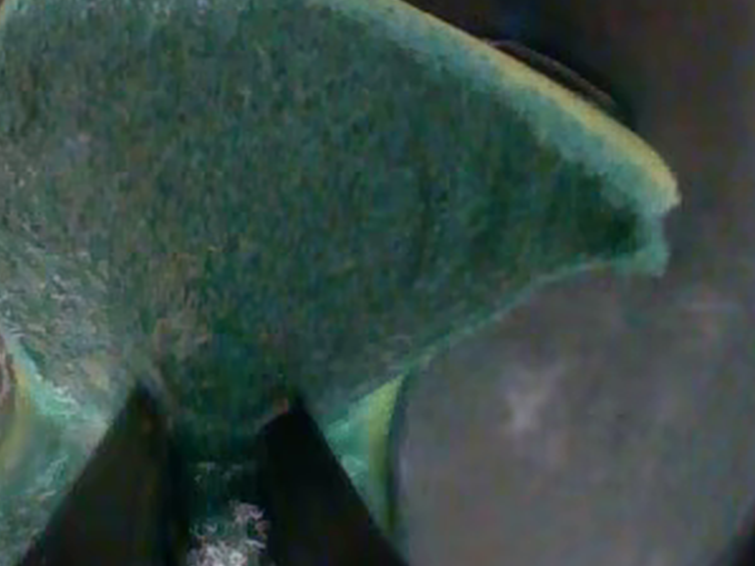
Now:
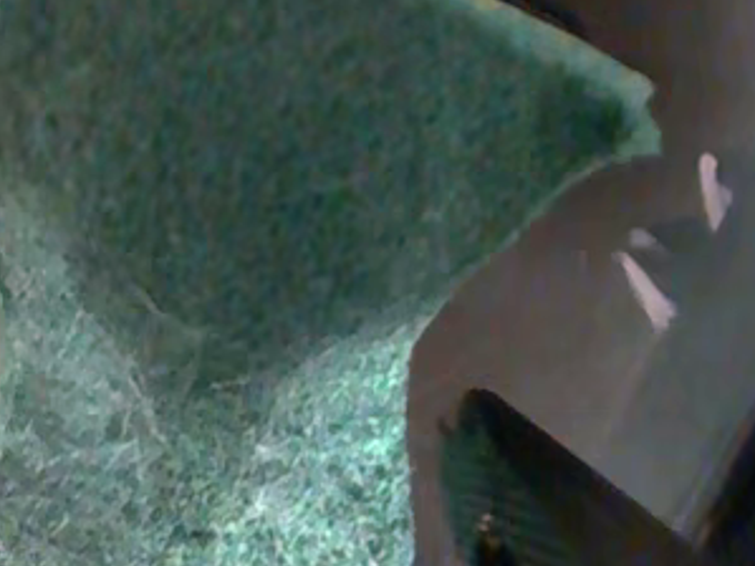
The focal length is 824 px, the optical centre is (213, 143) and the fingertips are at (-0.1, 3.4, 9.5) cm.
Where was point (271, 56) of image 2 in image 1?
[285, 129]
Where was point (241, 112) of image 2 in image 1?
[250, 188]
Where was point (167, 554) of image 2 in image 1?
out of view
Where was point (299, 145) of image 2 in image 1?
[312, 225]
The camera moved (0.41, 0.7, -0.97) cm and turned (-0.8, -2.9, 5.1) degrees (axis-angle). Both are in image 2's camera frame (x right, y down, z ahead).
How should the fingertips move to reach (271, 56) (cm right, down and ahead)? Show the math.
Match in image 1: (285, 129)
Lens distortion: small
Without the rotation = (285, 129) rotated by (0.8, 2.9, -5.1) degrees = (325, 109)
Disparity in x = 325 − 271 = 54 px
Pixels from centre = 325 − 213 = 112 px
Depth = (focal length × move right − pixels from centre × move ahead) / disparity = (824 × 0.41 − 112 × (-0.97)) / 54 = (337.84 − (-108.64)) / 54 = 446.48 / 54 = 8.3 cm
Right of the camera = (x − centre x) × depth / focal length = (271 − 213) × 8.3 / 824 = 0.6 cm
Down from the camera = (y − centre y) × depth / focal length = (56 − 143) × 8.3 / 824 = -0.9 cm
Offset = (right, down, depth) − fingertips = (0.6, -0.9, 8.3) − (-0.1, 3.4, 9.5) = (0.7, -4.3, -1.2) cm
Between the fingers? no
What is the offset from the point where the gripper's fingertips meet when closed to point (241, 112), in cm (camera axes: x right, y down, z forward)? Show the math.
Match in image 1: (250, 188)
Lens distortion: small
Without the rotation = (250, 188) rotated by (0.8, 2.9, -5.1) degrees = (295, 171)
Disparity in y = 171 − 112 = 59 px
Pixels from centre = 171 − 143 = 28 px
Depth = (focal length × move down − pixels from centre × move ahead) / disparity = (824 × 0.7 − 28 × (-0.97)) / 59 = (576.8 − (-27.16)) / 59 = 603.96 / 59 = 10.2 cm
Right of the camera = (x − centre x) × depth / focal length = (241 − 213) × 10.2 / 824 = 0.3 cm
Down from the camera = (y − centre y) × depth / focal length = (112 − 143) × 10.2 / 824 = -0.4 cm
Offset = (right, down, depth) − fingertips = (0.3, -0.4, 10.2) − (-0.1, 3.4, 9.5) = (0.4, -3.8, 0.7) cm
Between the fingers? no
